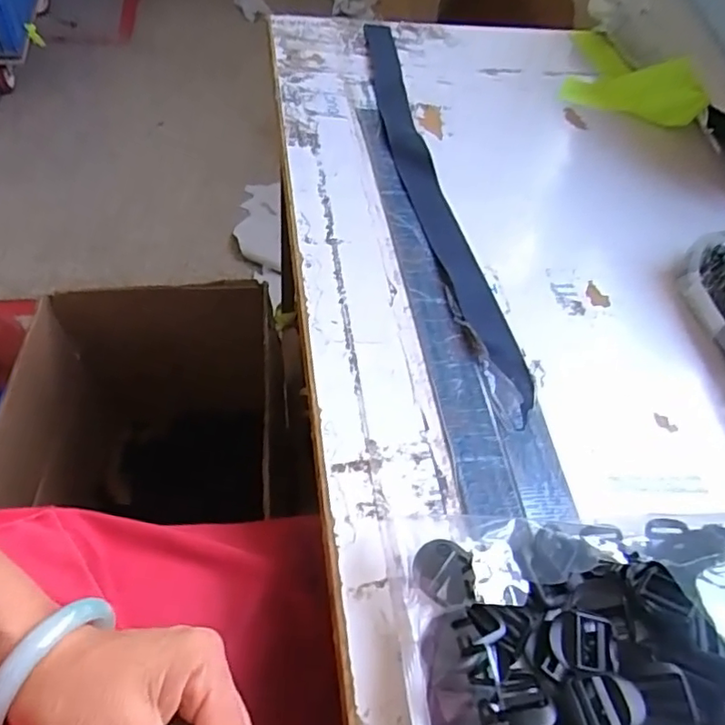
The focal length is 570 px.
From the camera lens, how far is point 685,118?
27.73 inches

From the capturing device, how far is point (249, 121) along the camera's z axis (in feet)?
5.11

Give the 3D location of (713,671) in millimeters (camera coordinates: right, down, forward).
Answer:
(191, 168, 309)

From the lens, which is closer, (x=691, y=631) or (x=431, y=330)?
(x=691, y=631)

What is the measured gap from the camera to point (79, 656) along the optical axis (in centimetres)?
24.8

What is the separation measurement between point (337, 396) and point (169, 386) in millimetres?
758

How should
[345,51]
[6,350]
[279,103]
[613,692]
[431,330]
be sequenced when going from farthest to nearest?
[6,350] > [345,51] > [279,103] > [431,330] > [613,692]

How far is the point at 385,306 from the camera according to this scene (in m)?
0.48

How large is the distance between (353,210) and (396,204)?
0.144 ft

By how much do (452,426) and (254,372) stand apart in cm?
71.2

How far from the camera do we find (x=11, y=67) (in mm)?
1750

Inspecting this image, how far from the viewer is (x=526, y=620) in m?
0.32

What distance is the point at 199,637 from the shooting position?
264 millimetres

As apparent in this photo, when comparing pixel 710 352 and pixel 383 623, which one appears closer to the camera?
pixel 383 623

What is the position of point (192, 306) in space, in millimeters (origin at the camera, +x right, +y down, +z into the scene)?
(-279, -92, 931)

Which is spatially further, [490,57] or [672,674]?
[490,57]

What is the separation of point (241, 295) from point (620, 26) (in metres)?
0.72

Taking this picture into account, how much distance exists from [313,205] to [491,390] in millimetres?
250

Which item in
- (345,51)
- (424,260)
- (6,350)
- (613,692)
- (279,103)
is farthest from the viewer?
(6,350)

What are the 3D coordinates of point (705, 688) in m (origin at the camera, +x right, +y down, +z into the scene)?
(0.187, 0.178, 0.310)

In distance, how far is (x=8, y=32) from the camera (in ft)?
5.24

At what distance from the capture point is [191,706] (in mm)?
250

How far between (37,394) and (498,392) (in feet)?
3.04
